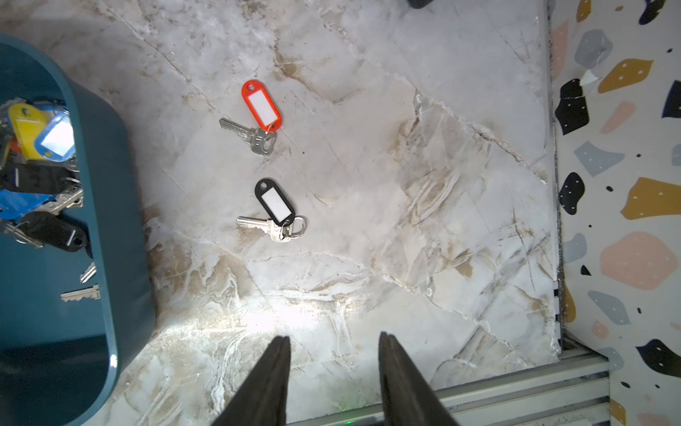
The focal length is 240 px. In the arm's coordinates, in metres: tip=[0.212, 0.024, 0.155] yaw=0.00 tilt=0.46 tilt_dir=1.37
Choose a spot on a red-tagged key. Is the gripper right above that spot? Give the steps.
Red-tagged key: pixel (254, 92)
Spot straight below the gripper: (323, 263)
Error right in the picture ≈ -0.066 m
Error up in the picture ≈ 0.152 m
Picture right, in the arm's axes = (cos(yaw), sin(yaw)) = (cos(0.00), sin(0.00)) = (1.000, 0.000)
Picture up, in the arm's axes = (-sin(yaw), cos(yaw)) = (0.000, 1.000)
Move = error right * picture right + error up * picture up = -0.066 * (1.000, 0.000) + 0.152 * (0.000, 1.000) = (-0.066, 0.152) m
Target = tip + move = (0.212, 0.024) + (-0.066, 0.152) = (0.146, 0.176) m
Distance to move = sqrt((-0.066)^2 + 0.152^2) = 0.166 m
Lined up (within 0.02 m)? 0.166 >= 0.02, so no
